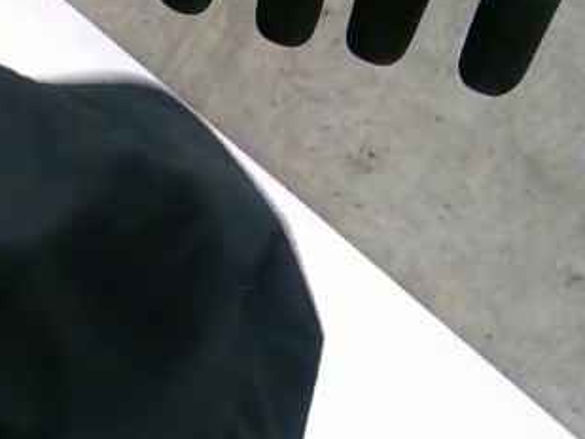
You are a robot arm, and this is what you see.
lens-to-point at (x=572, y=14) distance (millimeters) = 616
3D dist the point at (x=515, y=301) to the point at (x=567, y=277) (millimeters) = 47
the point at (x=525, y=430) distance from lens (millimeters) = 629
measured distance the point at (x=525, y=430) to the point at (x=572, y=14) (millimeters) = 332
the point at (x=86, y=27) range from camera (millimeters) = 716
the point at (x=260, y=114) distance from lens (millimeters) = 715
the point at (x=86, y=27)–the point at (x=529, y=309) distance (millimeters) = 487
